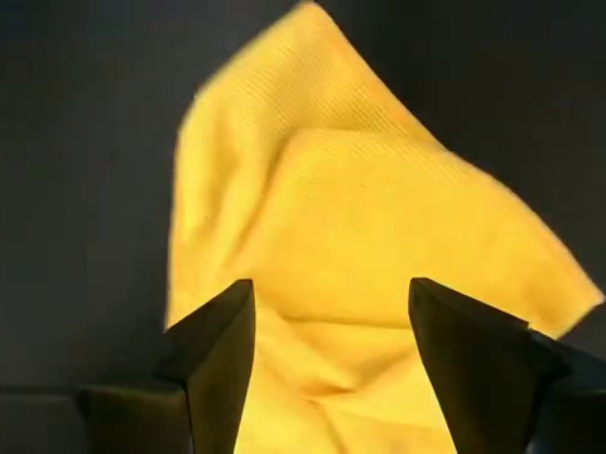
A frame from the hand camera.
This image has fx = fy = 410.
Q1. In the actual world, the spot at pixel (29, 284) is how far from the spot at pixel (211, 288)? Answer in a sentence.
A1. The actual distance between the spot at pixel (29, 284) and the spot at pixel (211, 288) is close to 9.2cm.

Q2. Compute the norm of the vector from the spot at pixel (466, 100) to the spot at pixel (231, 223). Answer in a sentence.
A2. The distance separating the spot at pixel (466, 100) and the spot at pixel (231, 223) is roughly 11.5cm.

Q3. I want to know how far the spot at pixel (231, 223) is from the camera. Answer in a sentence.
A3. Relative to the camera, the spot at pixel (231, 223) sits at a depth of 18.1cm.

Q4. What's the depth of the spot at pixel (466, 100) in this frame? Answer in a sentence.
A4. The camera sees the spot at pixel (466, 100) at a depth of 17.8cm.

